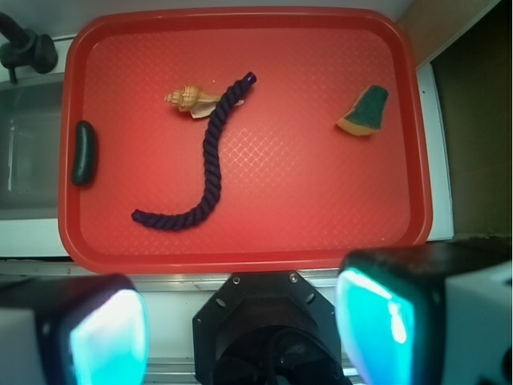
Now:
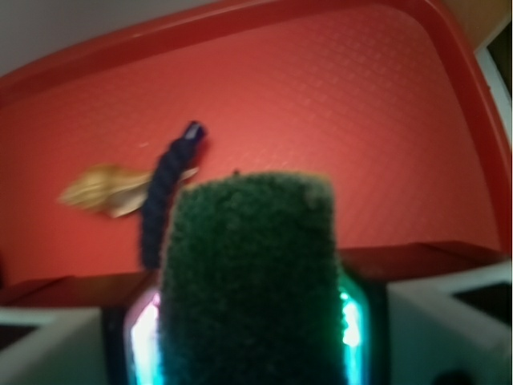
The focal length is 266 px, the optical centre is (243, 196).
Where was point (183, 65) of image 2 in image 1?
[252, 32]
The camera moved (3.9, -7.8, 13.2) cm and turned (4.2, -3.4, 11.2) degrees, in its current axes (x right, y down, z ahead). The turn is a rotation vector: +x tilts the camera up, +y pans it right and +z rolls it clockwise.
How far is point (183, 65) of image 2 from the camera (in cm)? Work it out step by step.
Match in image 1: (252, 32)
Lens distortion: small
Without the rotation = (252, 32) rotated by (-4.2, 3.4, -11.2) degrees = (238, 57)
Shift in x = 238 - 183 = 55 px
Pixels from centre = 238 - 243 = -5 px
Depth = (focal length * move right - pixels from centre * move ahead) / shift = (266 * 3.9 - (-5) * 13.2) / 55 = (1037.4 - (-66)) / 55 = 1103.4 / 55 = 20.1 cm
